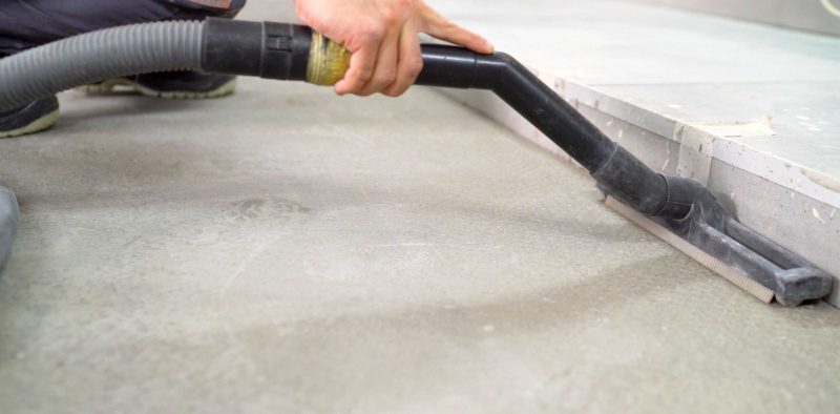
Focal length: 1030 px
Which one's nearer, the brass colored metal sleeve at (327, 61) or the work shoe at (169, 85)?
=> The brass colored metal sleeve
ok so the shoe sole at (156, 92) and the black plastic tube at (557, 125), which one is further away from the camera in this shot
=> The shoe sole
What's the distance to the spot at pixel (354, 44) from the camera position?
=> 91.2 cm
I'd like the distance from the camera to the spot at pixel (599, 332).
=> 90.6 cm
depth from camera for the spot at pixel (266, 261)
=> 98.8 cm
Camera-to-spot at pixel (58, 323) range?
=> 87.1 cm
